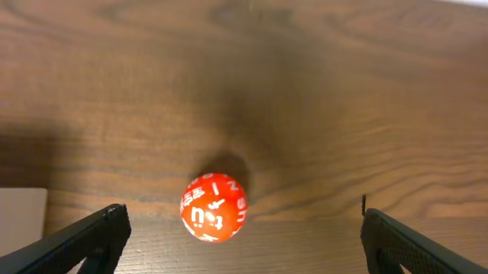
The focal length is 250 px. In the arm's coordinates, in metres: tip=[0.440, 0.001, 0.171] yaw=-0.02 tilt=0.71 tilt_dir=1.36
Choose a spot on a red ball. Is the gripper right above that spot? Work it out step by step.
Red ball: at (214, 202)
Going straight down, the gripper lands at: (219, 214)
Error right in the image ≈ -0.004 m
Error up in the image ≈ 0.010 m
Image right, in the arm's axes = (cos(yaw), sin(yaw)) = (cos(-0.02), sin(-0.02)) = (1.000, -0.020)
Image up, in the arm's axes = (-sin(yaw), cos(yaw)) = (0.020, 1.000)
Move = error right × image right + error up × image up = -0.004 × (1.000, -0.020) + 0.010 × (0.020, 1.000) = (-0.004, 0.010) m
New position = tip + move = (0.440, 0.001) + (-0.004, 0.010) = (0.436, 0.011) m
Distance to move = √((-0.004)² + 0.010²) = 0.011 m
Lined up (within 0.02 m)? 0.011 < 0.02, so yes
